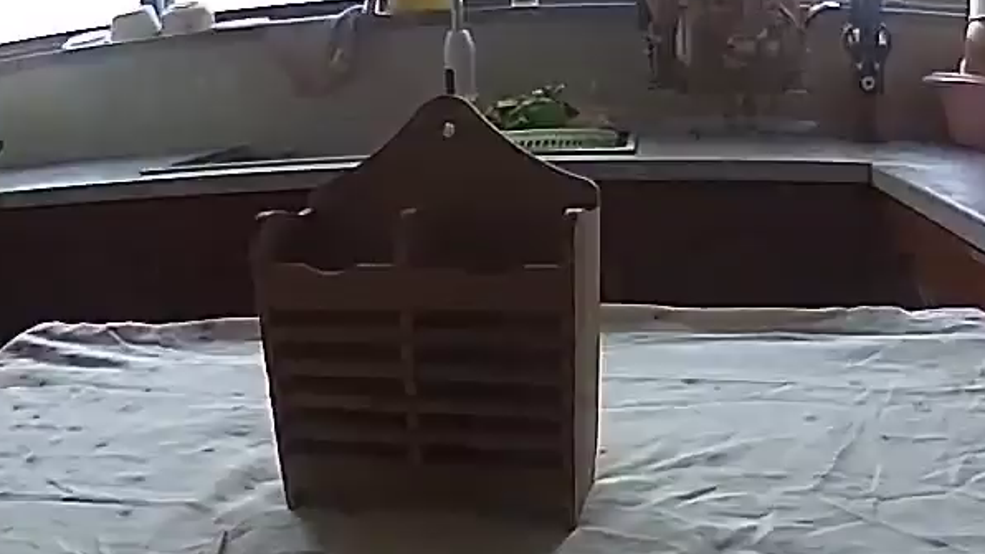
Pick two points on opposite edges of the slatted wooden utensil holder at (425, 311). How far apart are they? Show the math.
True size ≈ 19.2 cm
Edges: (426, 103), (426, 506)
Size in pixels = 506 − 103 = 403 px
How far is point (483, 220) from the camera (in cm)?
47.7
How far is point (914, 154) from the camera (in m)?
1.496
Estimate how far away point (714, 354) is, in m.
0.681
